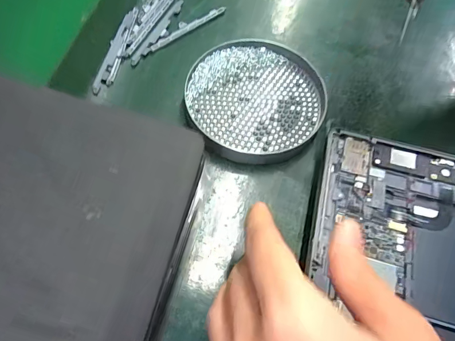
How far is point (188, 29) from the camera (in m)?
0.34
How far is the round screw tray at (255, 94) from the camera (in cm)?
30.1
